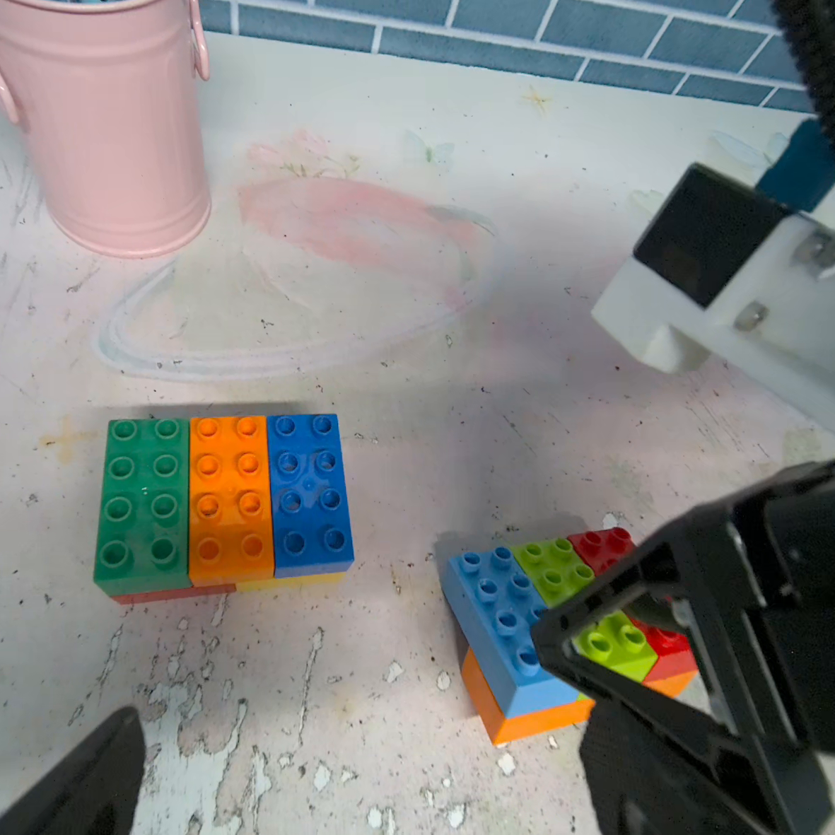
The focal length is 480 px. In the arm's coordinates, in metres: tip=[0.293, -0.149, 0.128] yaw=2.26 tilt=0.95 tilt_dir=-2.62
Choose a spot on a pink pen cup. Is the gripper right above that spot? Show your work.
Pink pen cup: at (90, 73)
Going straight down, the gripper lands at: (300, 702)
Gap right in the image ≈ -0.109 m
Gap up in the image ≈ 0.221 m
Image right, in the arm's axes = (cos(yaw), sin(yaw)) = (cos(2.26), sin(2.26)) = (-0.636, 0.772)
Image up, in the arm's axes = (-sin(yaw), cos(yaw)) = (-0.772, -0.636)
Move = gap right × image right + gap up × image up = -0.109 × (-0.636, 0.772) + 0.221 × (-0.772, -0.636) = (-0.101, -0.225) m
Target = tip + move = (0.293, -0.149) + (-0.101, -0.225) = (0.192, -0.374) m
Distance to move = √((-0.101)² + (-0.225)²) = 0.247 m
Lined up (within 0.02 m)? 0.247 ≥ 0.02, so no
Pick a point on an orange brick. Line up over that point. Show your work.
Orange brick: at (231, 479)
Going straight down, the gripper lands at: (300, 702)
Gap right in the image ≈ -0.037 m
Gap up in the image ≈ 0.077 m
Image right, in the arm's axes = (cos(yaw), sin(yaw)) = (cos(2.26), sin(2.26)) = (-0.636, 0.772)
Image up, in the arm's axes = (-sin(yaw), cos(yaw)) = (-0.772, -0.636)
Move = gap right × image right + gap up × image up = -0.037 × (-0.636, 0.772) + 0.077 × (-0.772, -0.636) = (-0.036, -0.078) m
Target = tip + move = (0.293, -0.149) + (-0.036, -0.078) = (0.257, -0.227) m
Distance to move = √((-0.036)² + (-0.078)²) = 0.086 m
Already lined up (within 0.02 m)? 0.086 ≥ 0.02, so no
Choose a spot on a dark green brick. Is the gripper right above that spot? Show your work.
Dark green brick: at (141, 529)
Going straight down, the gripper lands at: (300, 702)
Gap right in the image ≈ -0.067 m
Gap up in the image ≈ 0.055 m
Image right, in the arm's axes = (cos(yaw), sin(yaw)) = (cos(2.26), sin(2.26)) = (-0.636, 0.772)
Image up, in the arm's axes = (-sin(yaw), cos(yaw)) = (-0.772, -0.636)
Move = gap right × image right + gap up × image up = -0.067 × (-0.636, 0.772) + 0.055 × (-0.772, -0.636) = (0.000, -0.087) m
Target = tip + move = (0.293, -0.149) + (0.000, -0.087) = (0.293, -0.236) m
Distance to move = √(0.000² + (-0.087)²) = 0.087 m
Lined up (within 0.02 m)? 0.087 ≥ 0.02, so no
